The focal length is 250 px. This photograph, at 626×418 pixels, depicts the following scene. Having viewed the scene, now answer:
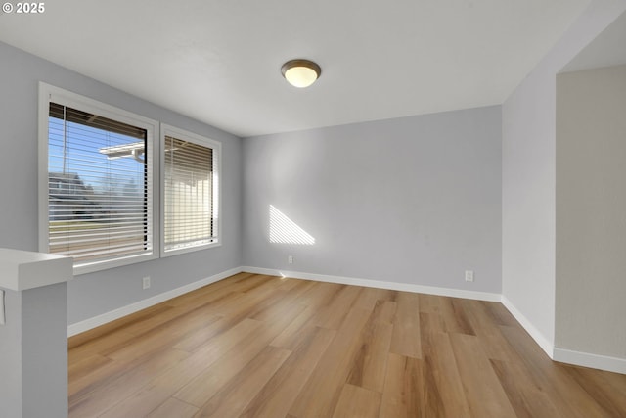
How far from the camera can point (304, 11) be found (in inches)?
63.2

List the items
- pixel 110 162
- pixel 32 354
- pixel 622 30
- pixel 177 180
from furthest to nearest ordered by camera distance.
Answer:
pixel 177 180 → pixel 110 162 → pixel 622 30 → pixel 32 354

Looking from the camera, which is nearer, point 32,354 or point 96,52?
point 32,354

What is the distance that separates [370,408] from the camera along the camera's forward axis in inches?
57.5

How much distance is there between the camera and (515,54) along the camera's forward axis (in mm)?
2057

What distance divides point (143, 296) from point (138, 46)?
2521 millimetres

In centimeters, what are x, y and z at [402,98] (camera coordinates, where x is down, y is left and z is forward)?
(-128, -104, 288)

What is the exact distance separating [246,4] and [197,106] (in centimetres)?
186

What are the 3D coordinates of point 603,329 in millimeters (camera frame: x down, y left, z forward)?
(872, -2101, 1803)

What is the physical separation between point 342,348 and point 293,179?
2685 millimetres

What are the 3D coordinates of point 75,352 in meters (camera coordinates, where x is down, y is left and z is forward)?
(1.15, 1.90, 1.99)

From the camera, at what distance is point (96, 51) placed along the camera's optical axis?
6.63 ft

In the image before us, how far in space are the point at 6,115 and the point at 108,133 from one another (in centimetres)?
73

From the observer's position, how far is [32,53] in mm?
2039

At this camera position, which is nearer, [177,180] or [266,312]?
[266,312]

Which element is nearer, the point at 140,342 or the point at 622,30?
the point at 622,30

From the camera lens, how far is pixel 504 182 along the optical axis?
2971mm

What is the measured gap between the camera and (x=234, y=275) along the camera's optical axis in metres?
4.25

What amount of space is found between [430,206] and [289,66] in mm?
2458

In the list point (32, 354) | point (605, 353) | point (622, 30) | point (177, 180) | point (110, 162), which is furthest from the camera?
point (177, 180)

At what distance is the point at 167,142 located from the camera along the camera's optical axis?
10.6 ft

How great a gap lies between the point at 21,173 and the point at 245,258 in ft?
9.83

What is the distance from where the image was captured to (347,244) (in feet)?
12.4
